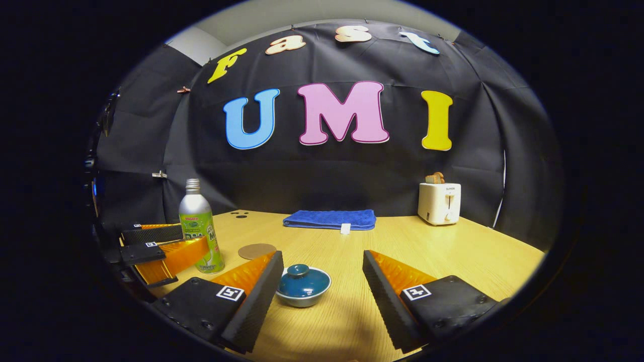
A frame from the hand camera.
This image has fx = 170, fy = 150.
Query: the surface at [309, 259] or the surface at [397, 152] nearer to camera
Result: the surface at [309, 259]
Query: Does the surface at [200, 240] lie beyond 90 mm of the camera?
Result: yes
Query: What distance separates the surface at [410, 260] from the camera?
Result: approx. 286 mm
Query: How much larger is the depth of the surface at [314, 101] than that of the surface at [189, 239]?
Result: approx. 448 mm
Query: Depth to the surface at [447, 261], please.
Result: approx. 239 mm
